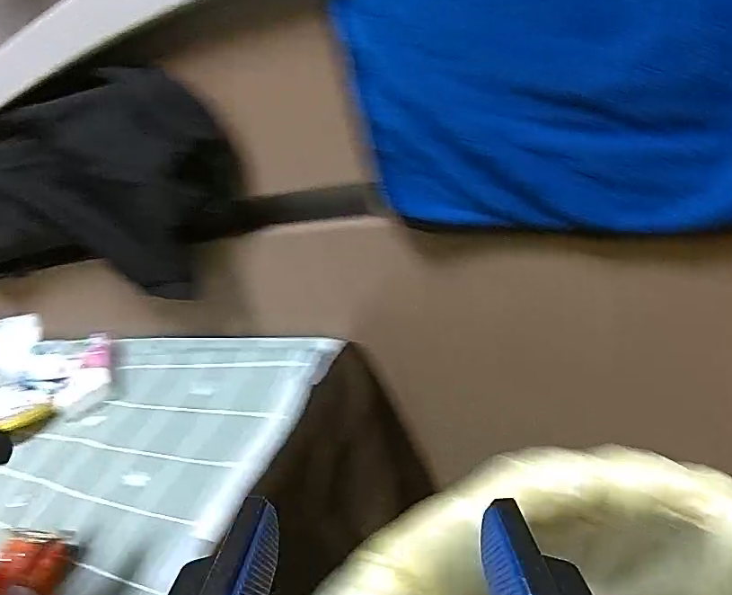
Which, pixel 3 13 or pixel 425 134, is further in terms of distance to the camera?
pixel 3 13

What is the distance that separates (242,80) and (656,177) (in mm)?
280

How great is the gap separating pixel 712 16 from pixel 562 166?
0.134 m

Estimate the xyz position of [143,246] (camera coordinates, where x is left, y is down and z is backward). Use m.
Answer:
(0.192, -0.048, -0.451)

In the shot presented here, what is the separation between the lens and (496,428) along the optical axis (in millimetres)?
428

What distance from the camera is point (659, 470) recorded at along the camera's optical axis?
234 millimetres

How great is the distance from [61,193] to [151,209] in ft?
0.484

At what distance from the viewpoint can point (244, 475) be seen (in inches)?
12.52

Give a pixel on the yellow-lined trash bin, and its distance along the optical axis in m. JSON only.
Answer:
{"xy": [722, 555], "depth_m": 0.197}

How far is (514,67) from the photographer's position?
0.293 metres

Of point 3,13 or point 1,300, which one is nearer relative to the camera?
point 1,300

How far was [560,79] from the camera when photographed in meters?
0.286

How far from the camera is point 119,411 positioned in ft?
1.377

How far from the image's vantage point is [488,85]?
304 millimetres

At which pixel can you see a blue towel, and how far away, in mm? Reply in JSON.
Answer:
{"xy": [624, 93], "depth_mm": 275}

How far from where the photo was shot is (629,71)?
268 mm

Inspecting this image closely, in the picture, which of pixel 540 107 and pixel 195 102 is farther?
pixel 195 102

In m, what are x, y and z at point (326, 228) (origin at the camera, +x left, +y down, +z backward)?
(0.029, -0.051, -0.404)

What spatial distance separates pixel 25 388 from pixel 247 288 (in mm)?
237
